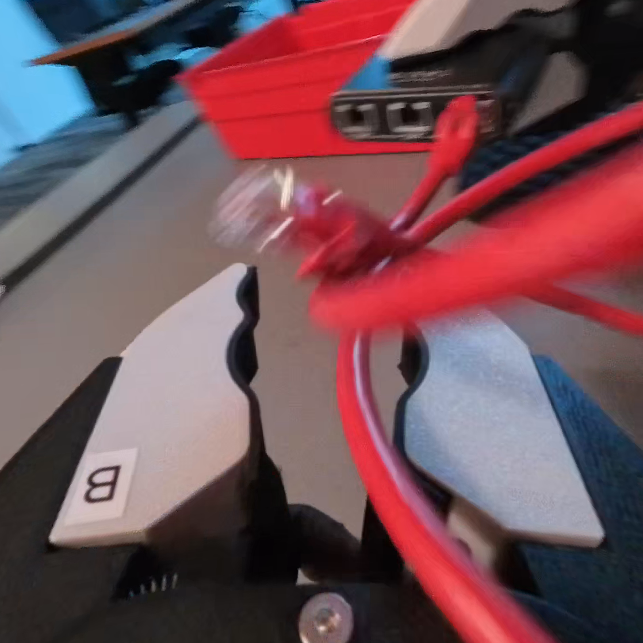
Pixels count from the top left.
Which object has the greater depth, the grey counter at (x=114, y=290) or the red ethernet plug at (x=457, y=135)? -> the grey counter
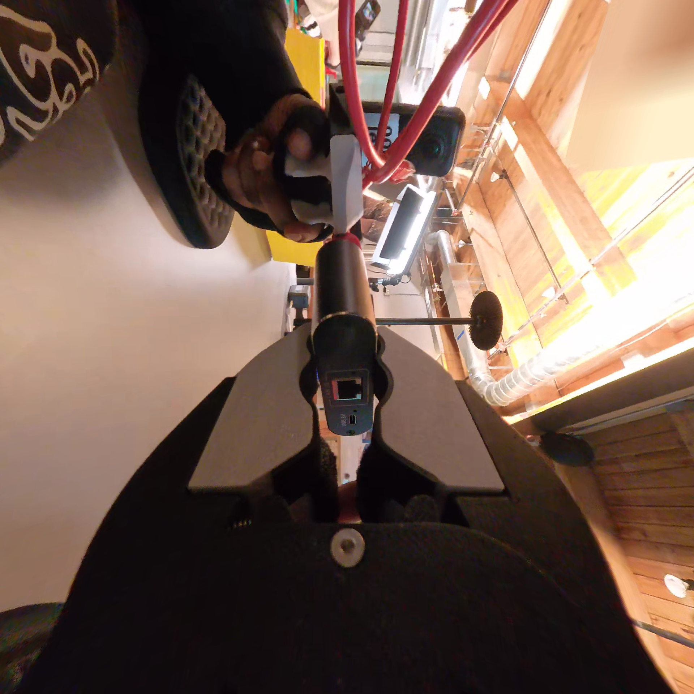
Which object has the greater depth, the spot at (x=566, y=15) or the switch at (x=343, y=338)? -> the spot at (x=566, y=15)
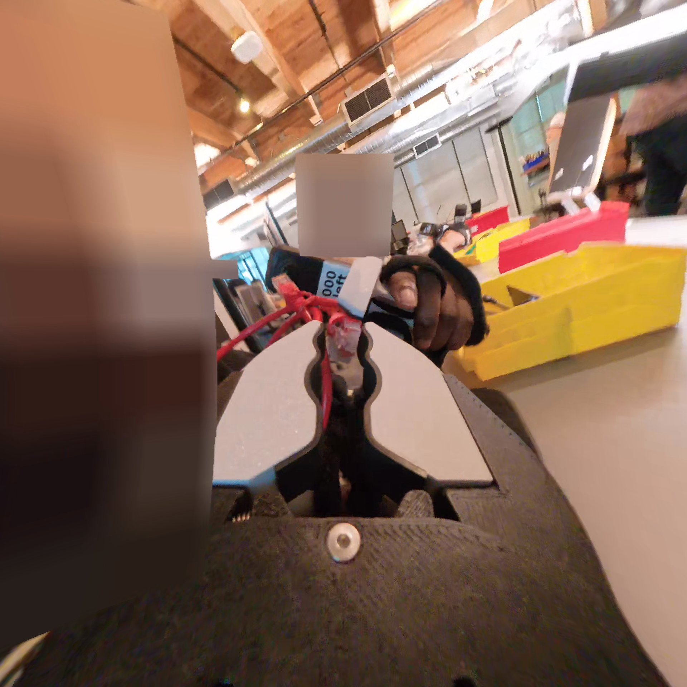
Which object has the greater depth, the spot at (x=584, y=437) or the spot at (x=260, y=176)? -> the spot at (x=260, y=176)
